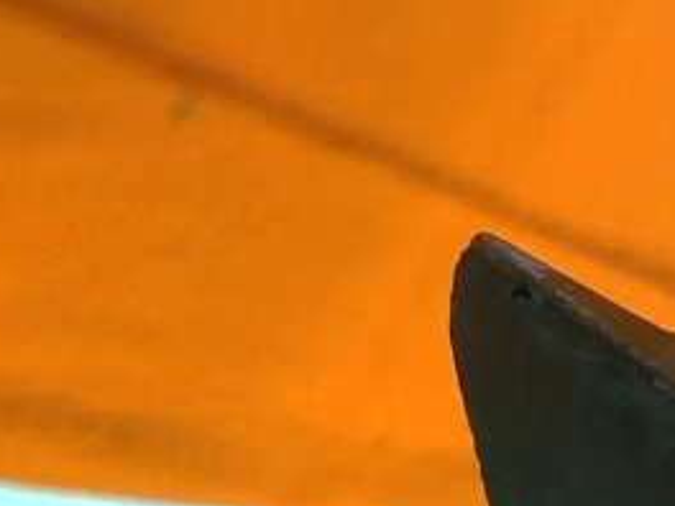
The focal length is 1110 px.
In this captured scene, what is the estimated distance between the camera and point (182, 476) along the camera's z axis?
0.30m

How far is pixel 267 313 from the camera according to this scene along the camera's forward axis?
0.949 ft

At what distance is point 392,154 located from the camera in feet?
0.93

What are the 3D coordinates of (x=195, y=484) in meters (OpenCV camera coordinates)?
(-0.040, 0.063, 0.309)

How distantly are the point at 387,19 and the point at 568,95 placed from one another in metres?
0.07

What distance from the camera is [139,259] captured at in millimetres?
256

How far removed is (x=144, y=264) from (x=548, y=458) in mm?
152

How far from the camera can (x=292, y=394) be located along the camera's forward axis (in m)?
0.31

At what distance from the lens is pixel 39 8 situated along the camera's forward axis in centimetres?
20.9

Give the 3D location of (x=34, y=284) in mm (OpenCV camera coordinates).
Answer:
(-68, 7, 244)

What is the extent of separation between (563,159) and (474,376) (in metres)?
0.19

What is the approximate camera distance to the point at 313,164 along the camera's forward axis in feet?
0.89

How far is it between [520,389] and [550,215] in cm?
20.7

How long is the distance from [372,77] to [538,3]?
5.0 cm

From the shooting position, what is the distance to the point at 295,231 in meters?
0.28

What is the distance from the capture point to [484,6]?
275mm

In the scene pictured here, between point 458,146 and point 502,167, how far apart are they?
0.062 ft

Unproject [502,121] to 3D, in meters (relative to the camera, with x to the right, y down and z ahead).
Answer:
(0.042, -0.035, 0.301)
